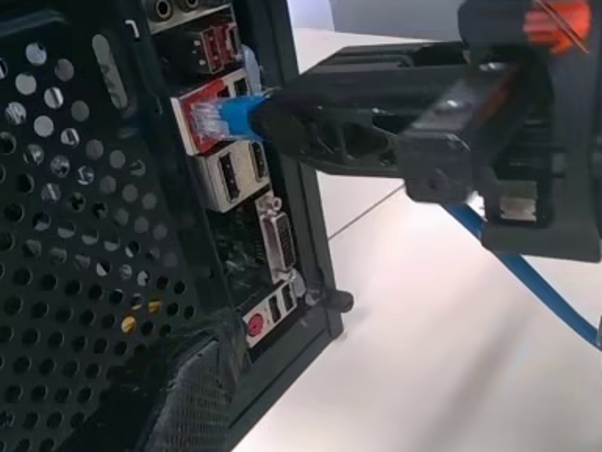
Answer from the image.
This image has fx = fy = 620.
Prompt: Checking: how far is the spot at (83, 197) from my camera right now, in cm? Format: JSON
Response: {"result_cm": 17.0}

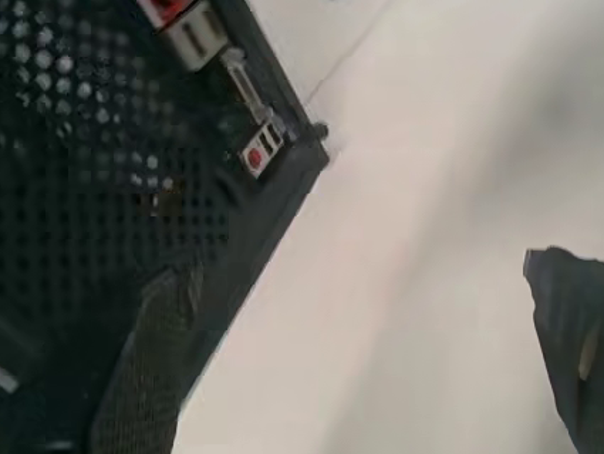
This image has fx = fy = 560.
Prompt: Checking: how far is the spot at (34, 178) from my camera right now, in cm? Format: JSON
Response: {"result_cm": 18.0}

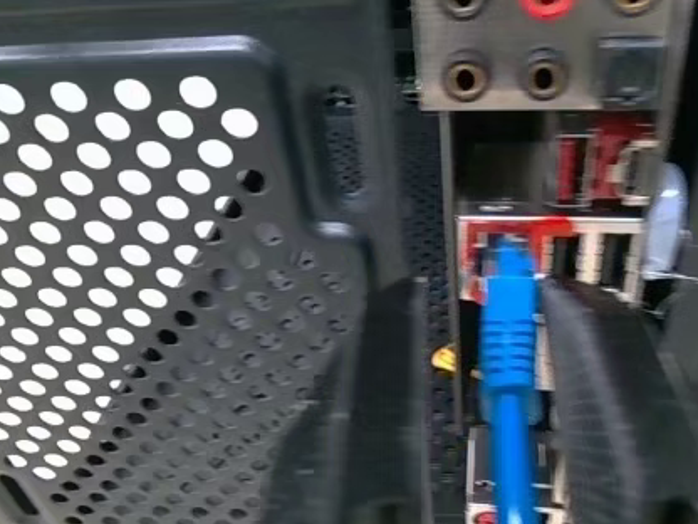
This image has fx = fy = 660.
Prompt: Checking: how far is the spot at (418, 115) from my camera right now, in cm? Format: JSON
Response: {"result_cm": 10.6}

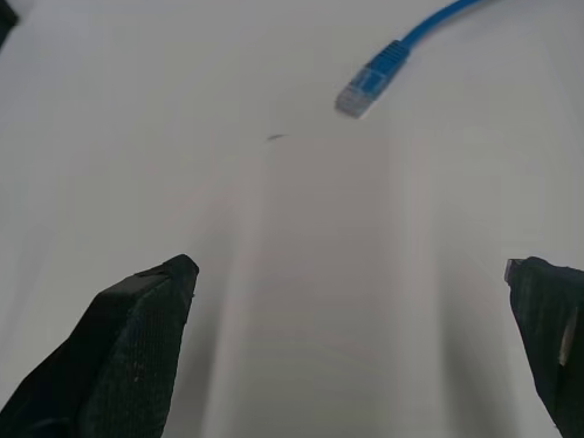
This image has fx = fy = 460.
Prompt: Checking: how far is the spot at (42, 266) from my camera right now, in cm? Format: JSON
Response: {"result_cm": 17.6}

